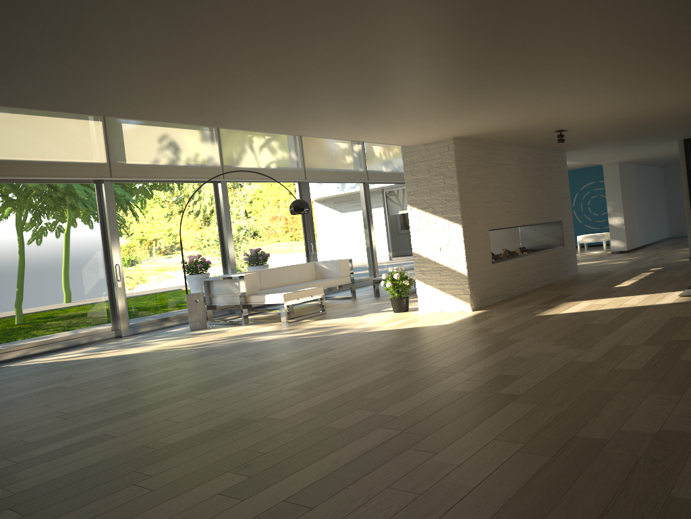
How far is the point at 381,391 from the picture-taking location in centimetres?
369

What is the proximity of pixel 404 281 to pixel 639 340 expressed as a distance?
324 cm

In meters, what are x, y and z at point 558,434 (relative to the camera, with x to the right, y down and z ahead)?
(0.93, 0.80, 2.62)

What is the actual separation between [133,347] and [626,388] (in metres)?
5.43

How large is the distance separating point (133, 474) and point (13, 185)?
18.3 ft

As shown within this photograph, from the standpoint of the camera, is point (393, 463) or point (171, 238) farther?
point (171, 238)

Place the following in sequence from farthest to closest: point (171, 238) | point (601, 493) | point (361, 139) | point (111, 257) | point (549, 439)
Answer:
point (171, 238) > point (111, 257) > point (361, 139) > point (549, 439) > point (601, 493)

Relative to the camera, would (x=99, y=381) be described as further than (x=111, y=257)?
No

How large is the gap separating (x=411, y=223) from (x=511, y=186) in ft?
5.41

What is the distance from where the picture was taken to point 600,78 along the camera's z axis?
4525 millimetres

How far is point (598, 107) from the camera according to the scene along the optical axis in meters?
5.78

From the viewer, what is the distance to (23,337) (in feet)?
23.1

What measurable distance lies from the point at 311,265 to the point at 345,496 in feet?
24.6

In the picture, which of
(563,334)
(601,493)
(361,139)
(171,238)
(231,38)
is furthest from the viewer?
(171,238)

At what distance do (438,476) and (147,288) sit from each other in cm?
670

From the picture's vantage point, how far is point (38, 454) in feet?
10.5

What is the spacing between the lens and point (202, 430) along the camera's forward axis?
3298mm

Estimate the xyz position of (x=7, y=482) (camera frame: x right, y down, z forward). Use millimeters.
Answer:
(-1585, 1081, 2802)

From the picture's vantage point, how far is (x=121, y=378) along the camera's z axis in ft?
16.7

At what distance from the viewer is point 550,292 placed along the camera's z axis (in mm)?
7625

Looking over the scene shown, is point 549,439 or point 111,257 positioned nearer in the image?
point 549,439

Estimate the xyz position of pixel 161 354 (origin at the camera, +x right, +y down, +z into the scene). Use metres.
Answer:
(-1.88, 1.05, 6.13)

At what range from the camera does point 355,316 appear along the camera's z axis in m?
7.39
